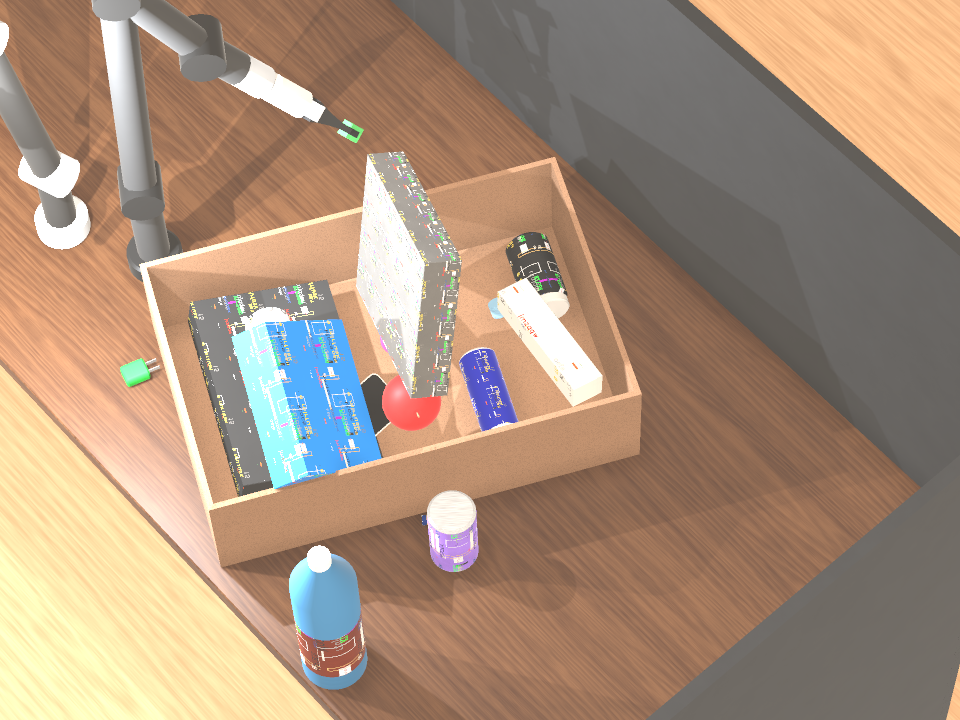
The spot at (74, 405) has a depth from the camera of 4.6 m.
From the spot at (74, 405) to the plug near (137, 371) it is 0.1 m.
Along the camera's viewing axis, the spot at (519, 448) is 4.4 m out.
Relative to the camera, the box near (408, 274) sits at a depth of 4.3 m.
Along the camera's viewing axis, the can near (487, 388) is 4.5 m out.
